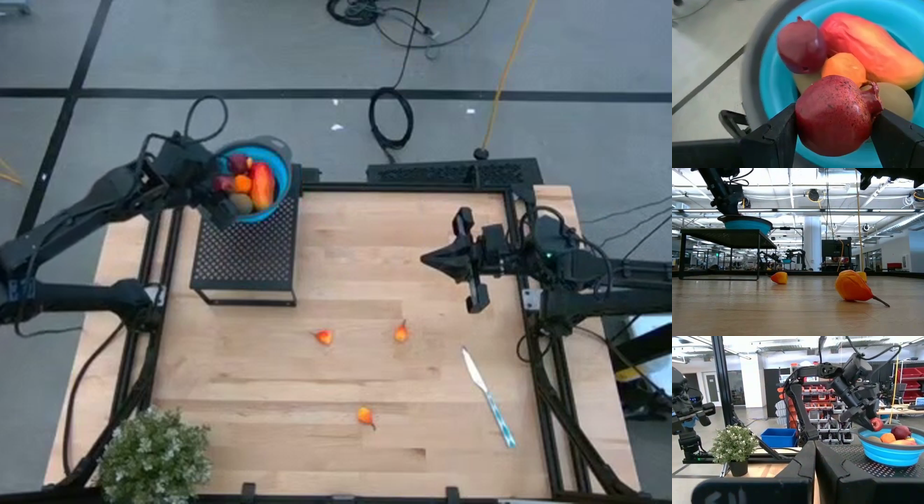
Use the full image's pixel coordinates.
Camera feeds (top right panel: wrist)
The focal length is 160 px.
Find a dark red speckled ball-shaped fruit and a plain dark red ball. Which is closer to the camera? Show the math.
Dark red speckled ball-shaped fruit: pixel (835, 115), depth ≈ 8.1 cm
Plain dark red ball: pixel (801, 46), depth ≈ 13.1 cm
Depths: 8.1 < 13.1
Closer to the camera: dark red speckled ball-shaped fruit
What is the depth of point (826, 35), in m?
0.169
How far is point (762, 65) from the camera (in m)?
0.161
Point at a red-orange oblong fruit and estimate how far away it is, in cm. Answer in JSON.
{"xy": [872, 46], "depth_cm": 14.9}
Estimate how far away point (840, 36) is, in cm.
15.9
